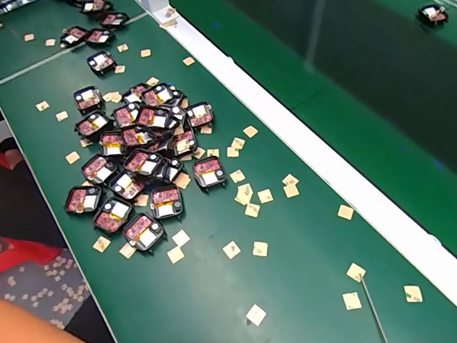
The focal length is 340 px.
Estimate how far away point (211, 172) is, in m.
0.43
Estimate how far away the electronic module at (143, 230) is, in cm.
39.8
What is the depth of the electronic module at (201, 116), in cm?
48.5
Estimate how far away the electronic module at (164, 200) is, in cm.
41.5
